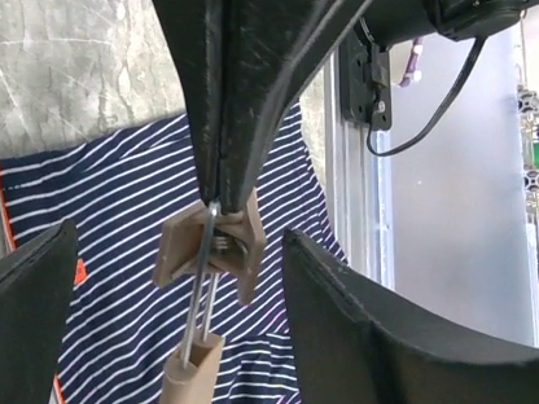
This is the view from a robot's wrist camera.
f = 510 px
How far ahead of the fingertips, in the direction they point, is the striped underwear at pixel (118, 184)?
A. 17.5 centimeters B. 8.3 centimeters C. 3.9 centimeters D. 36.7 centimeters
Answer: B.
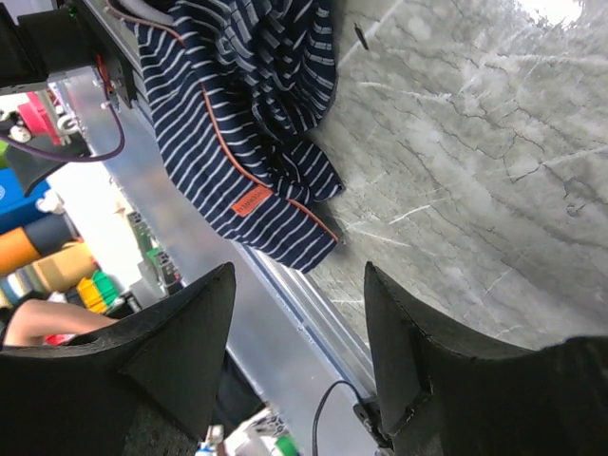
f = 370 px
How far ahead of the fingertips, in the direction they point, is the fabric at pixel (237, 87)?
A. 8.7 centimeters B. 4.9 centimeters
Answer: A.
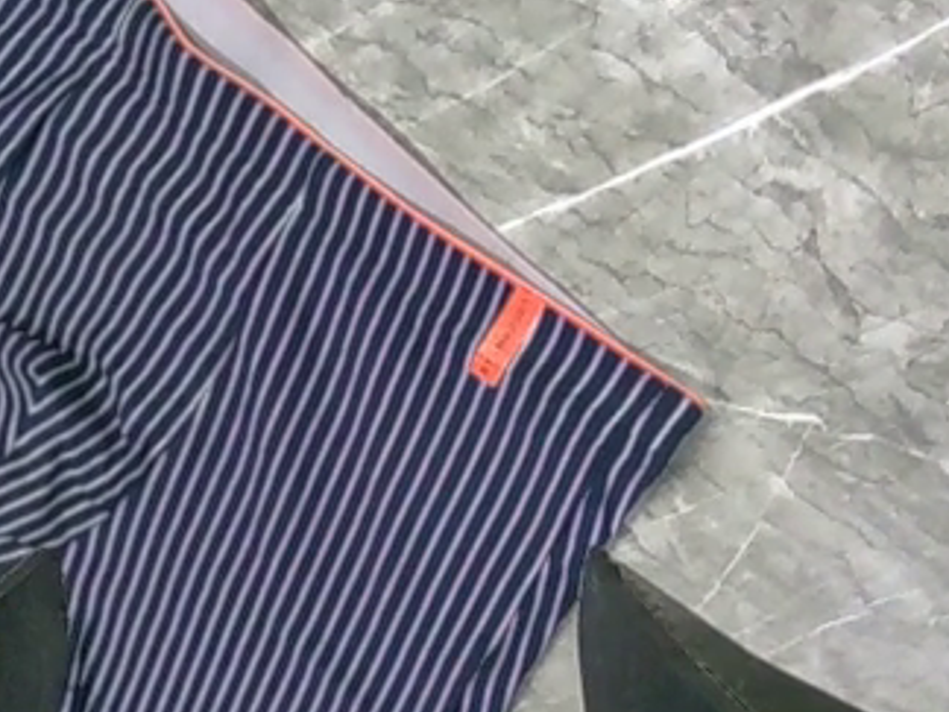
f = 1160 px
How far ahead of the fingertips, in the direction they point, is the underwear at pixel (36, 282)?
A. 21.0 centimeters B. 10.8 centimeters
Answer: A.
